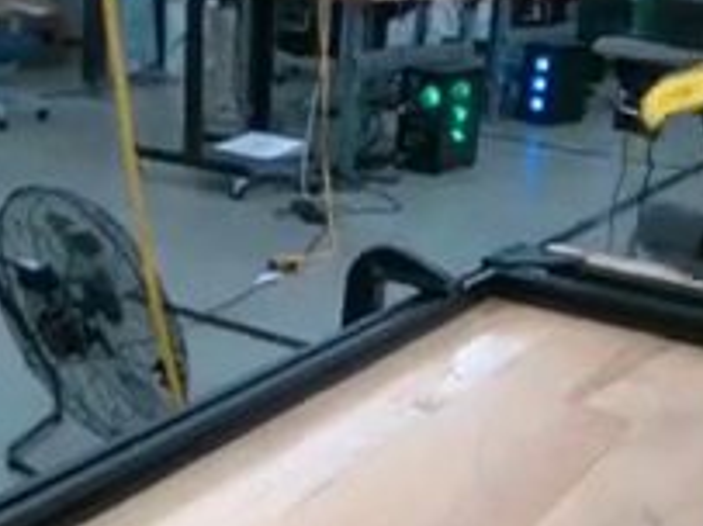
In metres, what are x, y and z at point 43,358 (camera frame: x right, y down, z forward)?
(-0.594, 0.186, 2.167)

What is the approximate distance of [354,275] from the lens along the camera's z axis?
2.596 feet

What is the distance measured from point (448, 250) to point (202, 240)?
2.475 feet

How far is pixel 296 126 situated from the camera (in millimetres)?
3847

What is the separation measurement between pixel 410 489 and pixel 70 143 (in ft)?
13.41

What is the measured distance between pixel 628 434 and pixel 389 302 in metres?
0.23

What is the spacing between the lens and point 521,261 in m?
0.84

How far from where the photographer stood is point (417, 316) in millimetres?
726

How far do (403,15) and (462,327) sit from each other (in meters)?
3.35

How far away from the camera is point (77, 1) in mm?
5312

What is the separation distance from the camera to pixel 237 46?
375.0 centimetres

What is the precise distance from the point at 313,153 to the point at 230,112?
314mm

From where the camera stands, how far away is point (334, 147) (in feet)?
12.30

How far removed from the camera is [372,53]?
397.5 centimetres

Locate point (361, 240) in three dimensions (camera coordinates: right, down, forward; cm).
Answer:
(3.0, -5.8, 328.9)

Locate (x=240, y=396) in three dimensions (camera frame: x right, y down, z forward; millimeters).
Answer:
(-57, 70, 581)

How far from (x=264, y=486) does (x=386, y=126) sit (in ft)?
12.13

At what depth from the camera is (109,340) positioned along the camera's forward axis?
2107mm
